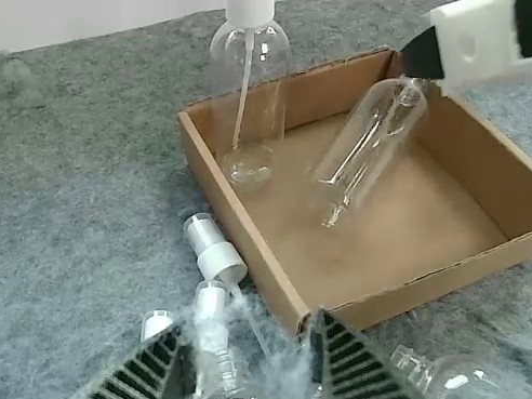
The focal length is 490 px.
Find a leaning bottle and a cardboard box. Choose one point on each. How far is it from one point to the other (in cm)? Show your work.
Leaning bottle: at (369, 146), depth ≈ 29.9 cm
Cardboard box: at (439, 279), depth ≈ 22.6 cm
Gap across the image ≈ 7.9 cm
Depth gap = 29.9 - 22.6 = 7.3 cm
Total distance = √(gap across the image² + depth gap²) = √(7.9² + 7.3²) = 10.8 cm
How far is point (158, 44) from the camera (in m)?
0.39
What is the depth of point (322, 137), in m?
0.32
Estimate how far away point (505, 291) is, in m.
0.26
